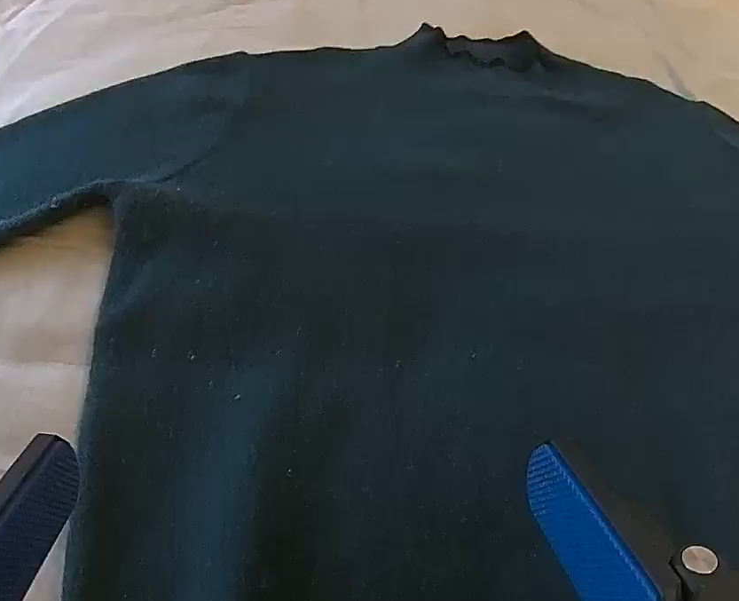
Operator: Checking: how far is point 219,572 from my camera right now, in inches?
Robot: approx. 7.2 in
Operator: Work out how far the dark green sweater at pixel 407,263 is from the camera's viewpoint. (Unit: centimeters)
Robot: approx. 28.1 cm
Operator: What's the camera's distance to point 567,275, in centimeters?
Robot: approx. 28.0 cm
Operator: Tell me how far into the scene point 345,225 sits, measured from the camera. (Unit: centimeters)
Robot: approx. 29.7 cm
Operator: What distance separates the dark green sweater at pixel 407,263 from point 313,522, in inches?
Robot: approx. 5.4 in
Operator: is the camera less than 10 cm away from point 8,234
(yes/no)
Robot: no
